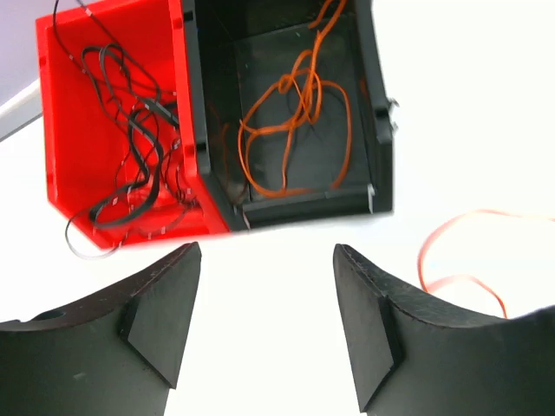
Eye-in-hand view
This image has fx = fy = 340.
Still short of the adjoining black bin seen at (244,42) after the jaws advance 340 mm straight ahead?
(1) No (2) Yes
(1)
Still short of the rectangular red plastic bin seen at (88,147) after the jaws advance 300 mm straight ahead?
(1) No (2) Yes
(1)
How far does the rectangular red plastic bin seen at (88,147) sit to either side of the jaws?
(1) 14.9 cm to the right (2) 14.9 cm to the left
(2)
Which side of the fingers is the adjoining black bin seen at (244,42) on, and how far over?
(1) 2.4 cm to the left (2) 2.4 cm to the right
(1)
